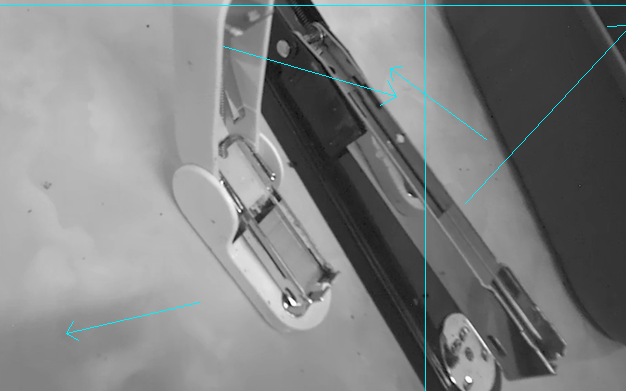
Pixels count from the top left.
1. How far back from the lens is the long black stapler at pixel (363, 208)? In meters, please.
0.181 metres
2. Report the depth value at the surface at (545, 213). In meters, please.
0.259 metres
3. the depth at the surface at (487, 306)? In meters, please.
0.173 metres
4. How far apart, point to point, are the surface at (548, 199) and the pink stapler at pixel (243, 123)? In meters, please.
0.179 metres
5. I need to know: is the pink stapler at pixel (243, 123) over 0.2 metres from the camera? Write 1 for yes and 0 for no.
0
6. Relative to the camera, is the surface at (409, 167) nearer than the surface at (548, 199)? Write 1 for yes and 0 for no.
1
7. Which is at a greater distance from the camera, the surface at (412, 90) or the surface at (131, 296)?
The surface at (412, 90)
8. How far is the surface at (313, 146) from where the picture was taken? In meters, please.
0.181 metres
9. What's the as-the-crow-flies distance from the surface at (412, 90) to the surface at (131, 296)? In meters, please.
0.176 metres
